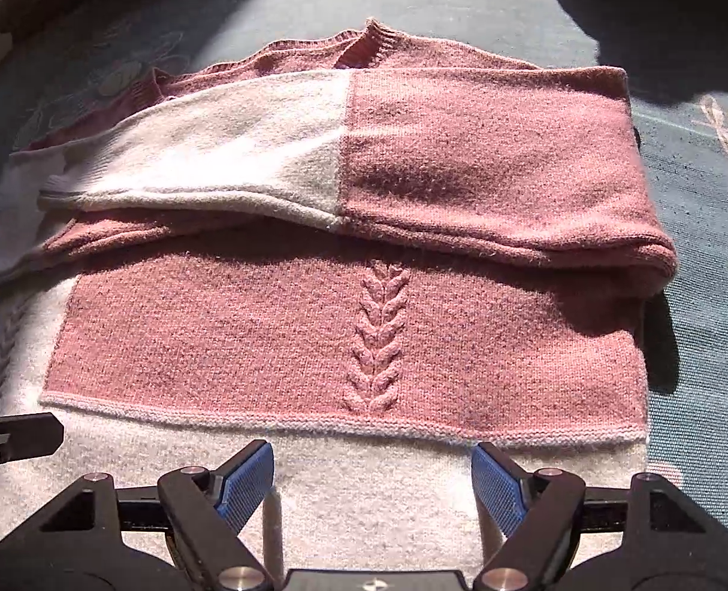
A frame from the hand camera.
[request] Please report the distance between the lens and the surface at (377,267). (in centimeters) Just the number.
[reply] 19.6
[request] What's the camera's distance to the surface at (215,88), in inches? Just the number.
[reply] 10.5
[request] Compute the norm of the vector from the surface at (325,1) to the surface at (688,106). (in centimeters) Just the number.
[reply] 31.8
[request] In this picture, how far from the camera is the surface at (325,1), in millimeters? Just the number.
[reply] 353
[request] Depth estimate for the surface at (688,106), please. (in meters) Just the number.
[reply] 0.232
